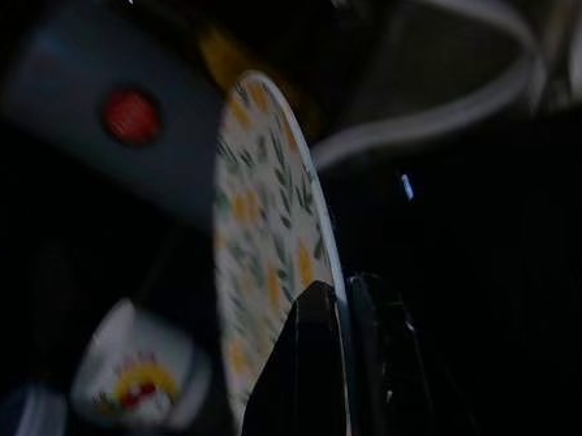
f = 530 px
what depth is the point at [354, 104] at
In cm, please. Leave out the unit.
53.6

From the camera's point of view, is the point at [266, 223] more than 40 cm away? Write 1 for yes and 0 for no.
0

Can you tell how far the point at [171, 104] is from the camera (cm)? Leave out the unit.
42.3

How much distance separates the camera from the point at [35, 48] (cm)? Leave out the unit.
37.5

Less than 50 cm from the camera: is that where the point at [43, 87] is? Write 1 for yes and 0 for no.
1

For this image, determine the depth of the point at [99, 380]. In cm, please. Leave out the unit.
37.3

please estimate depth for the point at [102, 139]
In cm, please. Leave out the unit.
40.8

